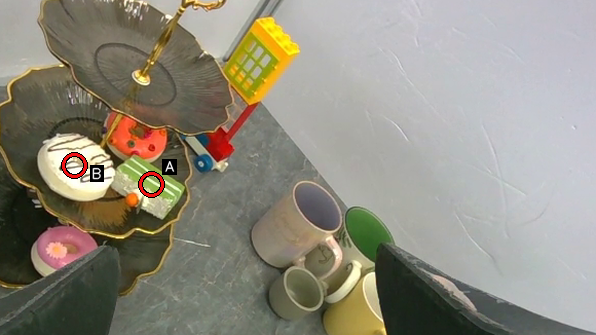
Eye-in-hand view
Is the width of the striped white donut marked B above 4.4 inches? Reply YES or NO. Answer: NO
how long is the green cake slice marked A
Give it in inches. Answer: 2.6 inches
